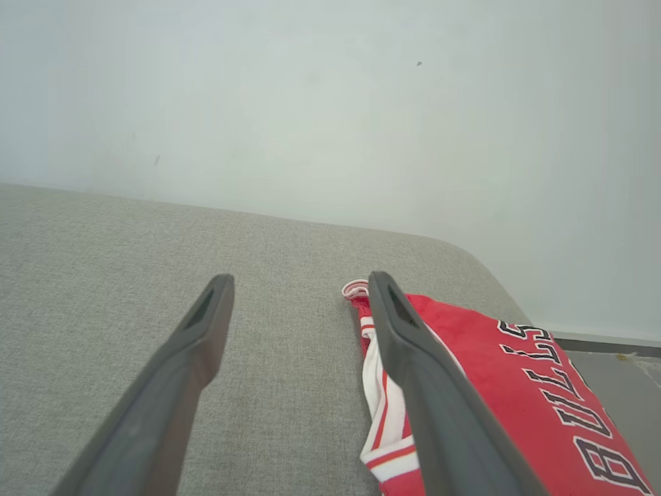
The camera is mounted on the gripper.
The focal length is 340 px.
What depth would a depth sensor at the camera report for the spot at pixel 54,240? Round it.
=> 30cm
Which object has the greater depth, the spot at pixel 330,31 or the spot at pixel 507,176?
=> the spot at pixel 507,176
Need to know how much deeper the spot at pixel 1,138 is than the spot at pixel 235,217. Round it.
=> 8cm
